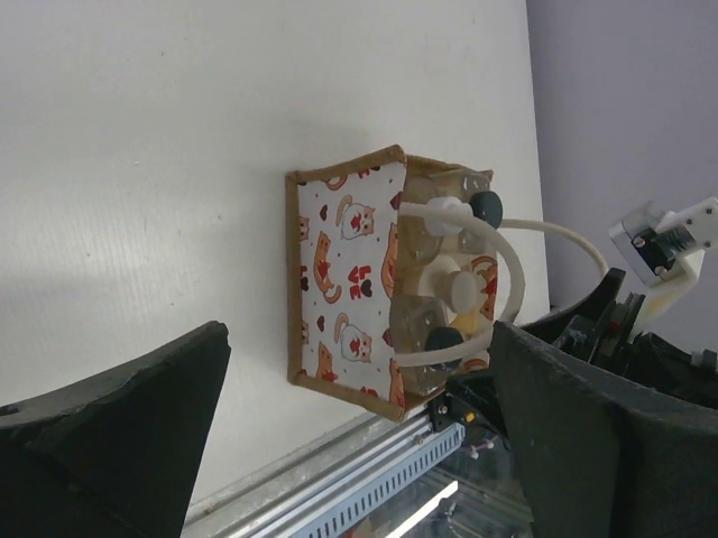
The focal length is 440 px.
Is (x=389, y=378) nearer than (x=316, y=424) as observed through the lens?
Yes

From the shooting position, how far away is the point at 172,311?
0.377 m

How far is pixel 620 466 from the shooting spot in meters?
0.071

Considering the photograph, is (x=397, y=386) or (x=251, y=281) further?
(x=251, y=281)

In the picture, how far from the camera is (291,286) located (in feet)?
1.470

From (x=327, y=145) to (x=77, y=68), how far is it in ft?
0.770

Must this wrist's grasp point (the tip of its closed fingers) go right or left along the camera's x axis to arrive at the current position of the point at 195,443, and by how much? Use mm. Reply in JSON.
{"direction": "left", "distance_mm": 45}

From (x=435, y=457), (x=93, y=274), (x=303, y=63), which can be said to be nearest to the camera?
(x=93, y=274)

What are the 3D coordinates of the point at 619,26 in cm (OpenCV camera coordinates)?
(40.7, -38.7, 68.0)

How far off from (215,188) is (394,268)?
18.5 centimetres

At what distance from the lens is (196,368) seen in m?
0.122

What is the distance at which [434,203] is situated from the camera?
0.337m

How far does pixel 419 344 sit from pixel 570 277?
1.961ft

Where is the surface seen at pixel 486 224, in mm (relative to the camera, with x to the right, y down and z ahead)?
(85, -33, 293)

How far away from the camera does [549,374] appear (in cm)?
9.8

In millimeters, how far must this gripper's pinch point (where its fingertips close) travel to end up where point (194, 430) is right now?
60

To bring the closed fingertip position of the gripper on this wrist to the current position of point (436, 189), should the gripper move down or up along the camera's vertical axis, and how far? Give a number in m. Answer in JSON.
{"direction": "up", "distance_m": 0.089}

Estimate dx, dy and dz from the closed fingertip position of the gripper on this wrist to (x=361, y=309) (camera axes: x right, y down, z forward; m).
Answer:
(0.002, 0.012, 0.219)

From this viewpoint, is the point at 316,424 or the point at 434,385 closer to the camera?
the point at 434,385

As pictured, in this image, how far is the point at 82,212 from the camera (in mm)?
331

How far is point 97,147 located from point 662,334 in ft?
2.754

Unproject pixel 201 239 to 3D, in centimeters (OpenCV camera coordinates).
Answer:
(-14.1, -3.1, 39.2)

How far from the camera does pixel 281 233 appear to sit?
446 millimetres

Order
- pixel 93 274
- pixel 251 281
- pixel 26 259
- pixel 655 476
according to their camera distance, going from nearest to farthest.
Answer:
1. pixel 655 476
2. pixel 26 259
3. pixel 93 274
4. pixel 251 281

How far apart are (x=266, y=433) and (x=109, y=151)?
0.294 m

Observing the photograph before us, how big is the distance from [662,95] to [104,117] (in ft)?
2.456

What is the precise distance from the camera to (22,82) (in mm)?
307
